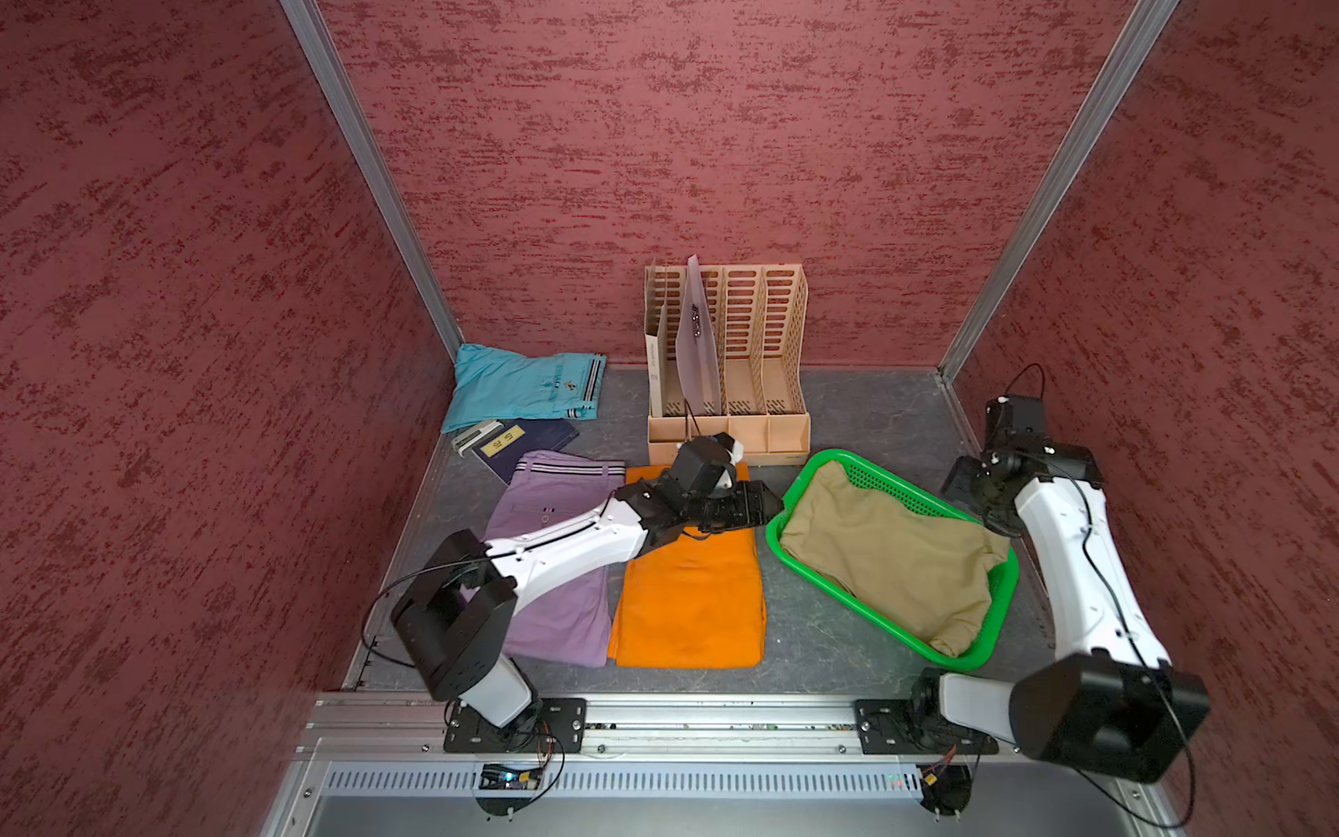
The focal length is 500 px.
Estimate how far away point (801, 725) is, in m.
0.770
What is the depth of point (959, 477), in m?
0.718
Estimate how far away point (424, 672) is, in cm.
44.1
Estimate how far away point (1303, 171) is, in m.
0.555
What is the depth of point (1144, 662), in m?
0.396
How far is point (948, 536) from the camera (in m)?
0.896
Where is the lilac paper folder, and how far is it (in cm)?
(699, 371), 120.1 cm
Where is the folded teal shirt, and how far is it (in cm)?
(492, 385), 115.5 cm
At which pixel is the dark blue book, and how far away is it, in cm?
(502, 455), 105.3 cm
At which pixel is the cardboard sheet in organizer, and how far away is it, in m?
(655, 344), 0.864 m
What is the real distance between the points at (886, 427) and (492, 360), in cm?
92.5
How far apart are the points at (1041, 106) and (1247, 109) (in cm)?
26.9
